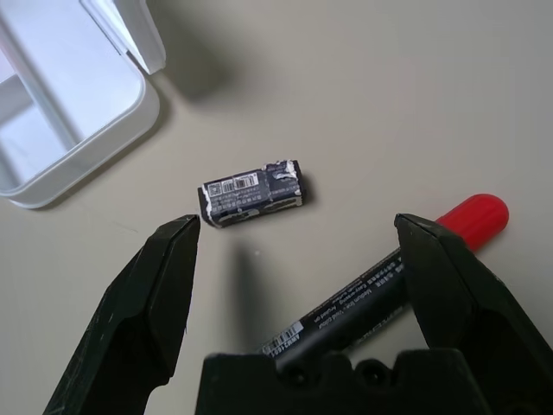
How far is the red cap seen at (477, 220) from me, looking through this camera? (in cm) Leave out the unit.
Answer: 12.5
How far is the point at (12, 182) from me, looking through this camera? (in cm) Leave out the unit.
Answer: 16.1
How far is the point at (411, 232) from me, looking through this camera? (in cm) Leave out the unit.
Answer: 10.8
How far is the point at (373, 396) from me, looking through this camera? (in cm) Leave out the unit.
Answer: 5.4
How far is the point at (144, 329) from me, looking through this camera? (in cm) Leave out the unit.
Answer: 7.6
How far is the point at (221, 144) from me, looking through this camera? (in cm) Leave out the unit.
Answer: 15.4
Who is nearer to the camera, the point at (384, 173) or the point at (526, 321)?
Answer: point at (526, 321)
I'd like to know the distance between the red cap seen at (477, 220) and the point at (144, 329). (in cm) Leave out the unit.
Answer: 11.8
